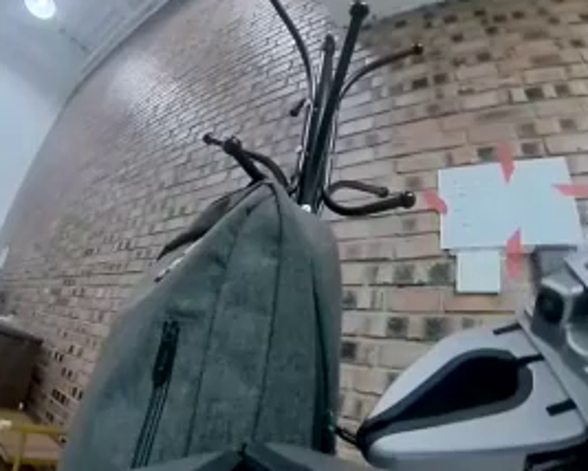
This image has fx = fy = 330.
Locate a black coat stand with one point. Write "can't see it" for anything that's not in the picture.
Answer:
[333, 93]
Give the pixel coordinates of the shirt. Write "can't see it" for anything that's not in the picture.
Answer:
can't see it
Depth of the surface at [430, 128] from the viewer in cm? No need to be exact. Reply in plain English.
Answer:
The surface at [430, 128] is at a depth of 76 cm.
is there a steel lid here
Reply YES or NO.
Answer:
NO.
